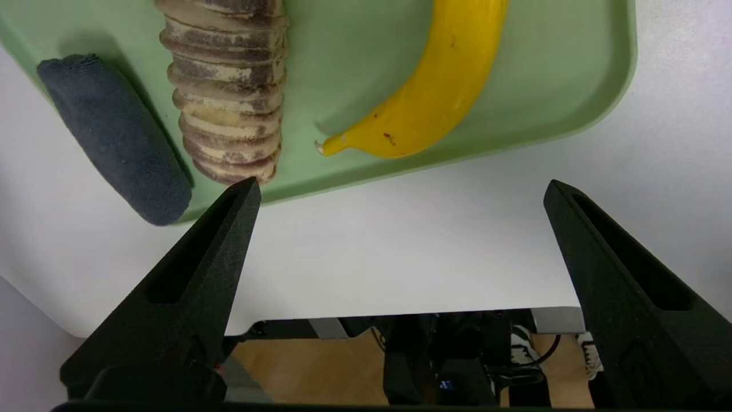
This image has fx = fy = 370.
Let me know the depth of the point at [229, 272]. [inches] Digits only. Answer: 3.7
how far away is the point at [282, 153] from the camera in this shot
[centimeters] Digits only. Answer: 26.8
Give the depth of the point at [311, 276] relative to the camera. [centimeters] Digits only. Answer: 34.2
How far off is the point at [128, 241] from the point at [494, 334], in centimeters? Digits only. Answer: 45.3
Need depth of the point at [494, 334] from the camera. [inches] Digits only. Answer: 18.9
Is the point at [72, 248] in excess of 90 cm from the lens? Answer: no
